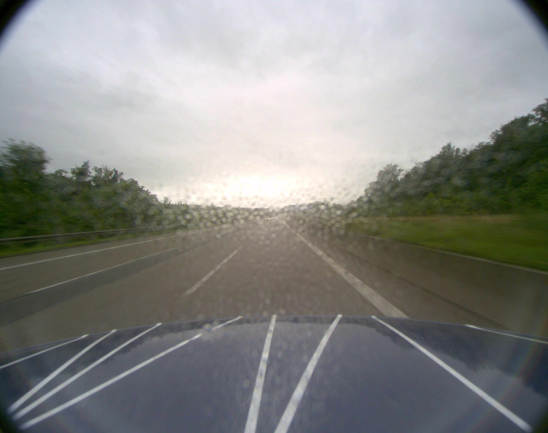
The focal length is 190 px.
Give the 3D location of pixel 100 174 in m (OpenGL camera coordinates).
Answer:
(-56.54, 14.15, -62.30)

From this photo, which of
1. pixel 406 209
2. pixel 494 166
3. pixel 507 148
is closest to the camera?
pixel 507 148

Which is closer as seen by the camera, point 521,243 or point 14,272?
point 521,243

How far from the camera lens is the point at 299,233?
1803 cm

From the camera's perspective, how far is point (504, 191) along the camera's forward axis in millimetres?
31004

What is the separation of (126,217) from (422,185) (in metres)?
65.1

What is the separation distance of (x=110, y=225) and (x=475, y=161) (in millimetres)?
69692

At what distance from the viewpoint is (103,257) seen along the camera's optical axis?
348 inches

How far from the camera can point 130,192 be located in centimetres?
2167

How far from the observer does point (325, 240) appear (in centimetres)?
1134

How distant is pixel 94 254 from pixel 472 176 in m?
60.8

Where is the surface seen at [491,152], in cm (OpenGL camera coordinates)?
(4114, 1263, -3657)

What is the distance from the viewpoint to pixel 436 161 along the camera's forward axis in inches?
2096

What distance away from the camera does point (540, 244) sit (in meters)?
3.34

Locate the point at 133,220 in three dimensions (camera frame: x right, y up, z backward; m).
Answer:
(-15.80, -0.17, -21.52)

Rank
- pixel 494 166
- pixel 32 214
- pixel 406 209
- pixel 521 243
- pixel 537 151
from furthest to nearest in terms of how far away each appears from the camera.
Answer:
pixel 406 209 > pixel 494 166 > pixel 537 151 > pixel 32 214 > pixel 521 243

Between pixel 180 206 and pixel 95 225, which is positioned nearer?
pixel 95 225

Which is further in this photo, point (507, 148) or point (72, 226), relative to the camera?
point (507, 148)

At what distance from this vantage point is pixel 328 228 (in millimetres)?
11776

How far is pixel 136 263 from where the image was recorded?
24.4 feet

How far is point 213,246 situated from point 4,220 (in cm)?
1466

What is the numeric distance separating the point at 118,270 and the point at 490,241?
9911 mm

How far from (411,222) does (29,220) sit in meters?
47.6
